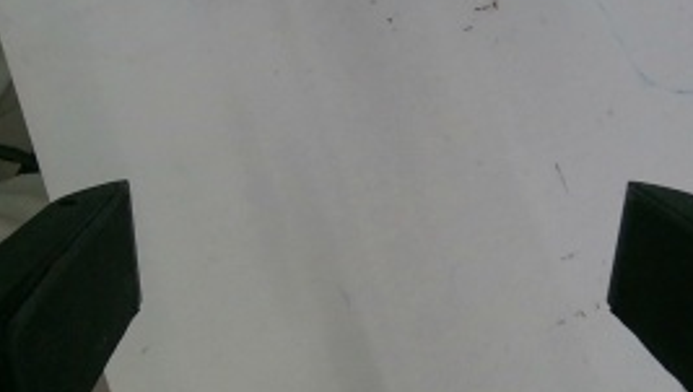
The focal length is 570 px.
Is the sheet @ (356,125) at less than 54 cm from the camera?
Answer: yes
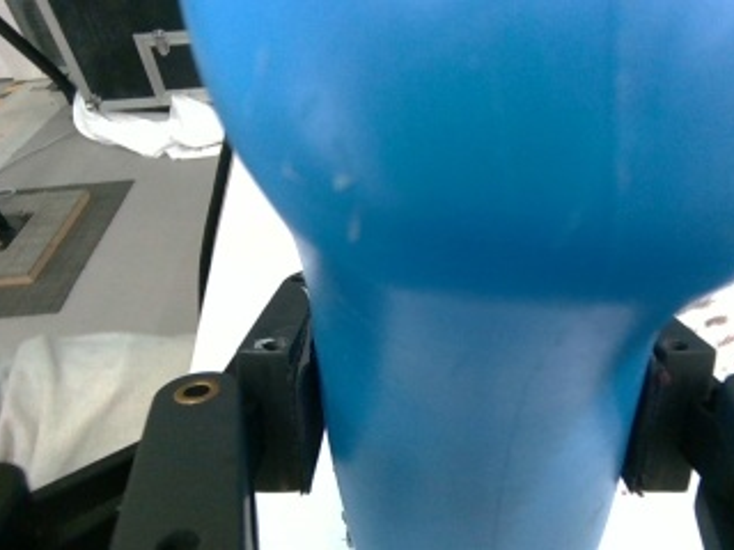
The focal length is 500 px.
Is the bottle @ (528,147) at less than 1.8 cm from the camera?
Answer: no
